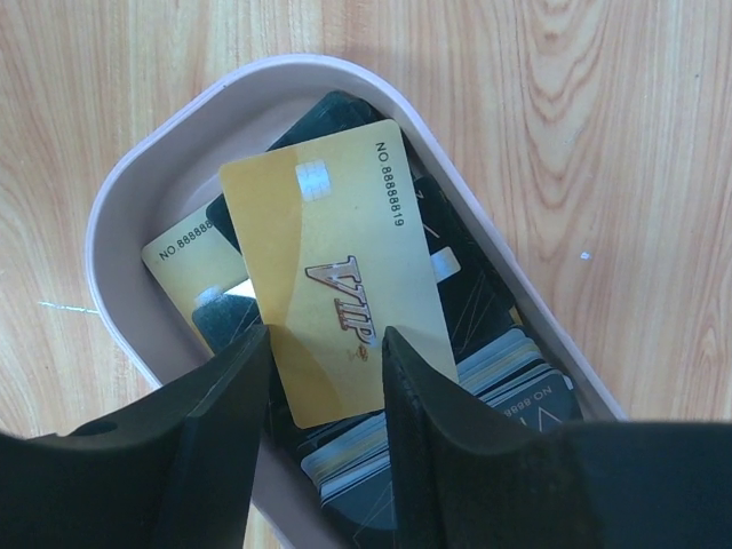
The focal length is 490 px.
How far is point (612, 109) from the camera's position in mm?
169

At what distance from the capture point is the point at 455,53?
6.52 inches

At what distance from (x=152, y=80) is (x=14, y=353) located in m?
0.113

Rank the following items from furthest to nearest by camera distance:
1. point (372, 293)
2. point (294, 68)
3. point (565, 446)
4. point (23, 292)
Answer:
point (23, 292)
point (372, 293)
point (294, 68)
point (565, 446)

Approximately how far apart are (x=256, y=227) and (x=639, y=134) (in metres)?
0.132

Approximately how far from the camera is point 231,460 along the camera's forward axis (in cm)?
9.2

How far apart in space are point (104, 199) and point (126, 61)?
2.62 inches

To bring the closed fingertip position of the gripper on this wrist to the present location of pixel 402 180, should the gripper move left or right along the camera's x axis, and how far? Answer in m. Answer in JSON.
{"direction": "right", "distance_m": 0.024}

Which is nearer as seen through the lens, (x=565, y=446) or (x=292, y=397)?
(x=565, y=446)

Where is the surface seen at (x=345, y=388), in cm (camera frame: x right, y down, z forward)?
(-0.6, 3.5, 15.3)

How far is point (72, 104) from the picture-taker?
16.5cm

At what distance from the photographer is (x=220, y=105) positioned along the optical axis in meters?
0.132

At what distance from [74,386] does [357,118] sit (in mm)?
142

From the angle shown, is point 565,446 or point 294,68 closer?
point 565,446

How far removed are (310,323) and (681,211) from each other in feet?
0.437

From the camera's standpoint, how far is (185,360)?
154 mm

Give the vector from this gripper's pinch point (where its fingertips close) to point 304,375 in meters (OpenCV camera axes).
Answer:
(-0.006, 0.013, 0.003)

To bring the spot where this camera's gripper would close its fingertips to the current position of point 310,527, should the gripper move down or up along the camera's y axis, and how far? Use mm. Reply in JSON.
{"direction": "down", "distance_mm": 62}

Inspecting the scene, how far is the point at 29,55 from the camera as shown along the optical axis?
16.2 centimetres

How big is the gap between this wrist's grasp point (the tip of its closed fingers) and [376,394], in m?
0.025

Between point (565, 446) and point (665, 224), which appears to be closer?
point (565, 446)

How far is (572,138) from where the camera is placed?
0.170m

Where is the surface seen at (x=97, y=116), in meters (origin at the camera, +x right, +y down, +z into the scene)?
(-0.094, -0.055, 0.166)

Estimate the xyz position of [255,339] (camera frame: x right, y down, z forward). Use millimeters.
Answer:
(-29, 17, 128)

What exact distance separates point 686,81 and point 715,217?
0.155 feet

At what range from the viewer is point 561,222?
0.174m

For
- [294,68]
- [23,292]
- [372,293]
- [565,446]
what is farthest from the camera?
[23,292]
